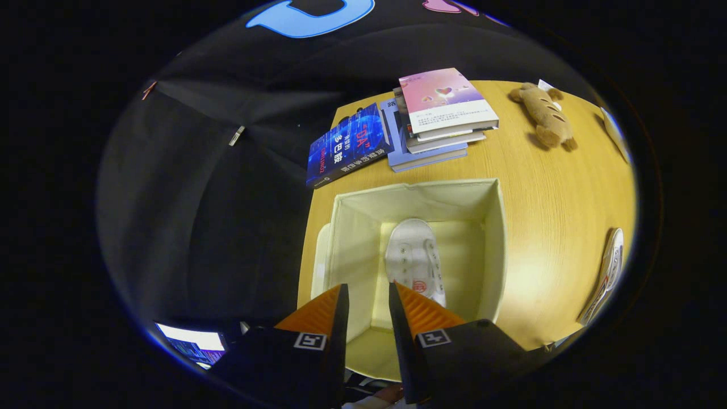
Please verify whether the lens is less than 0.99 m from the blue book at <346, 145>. Yep.
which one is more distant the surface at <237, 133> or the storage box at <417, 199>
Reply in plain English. The surface at <237, 133>, I'd say.
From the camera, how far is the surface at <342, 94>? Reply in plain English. I'd say 0.632 m.
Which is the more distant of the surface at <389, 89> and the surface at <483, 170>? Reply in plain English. The surface at <389, 89> is deeper.
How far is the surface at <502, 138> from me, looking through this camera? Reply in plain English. The camera is 0.296 m from the surface at <502, 138>.
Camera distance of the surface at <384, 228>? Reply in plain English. Looks like 0.363 m.
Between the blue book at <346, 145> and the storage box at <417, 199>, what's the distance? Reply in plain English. That's roughly 0.296 m.
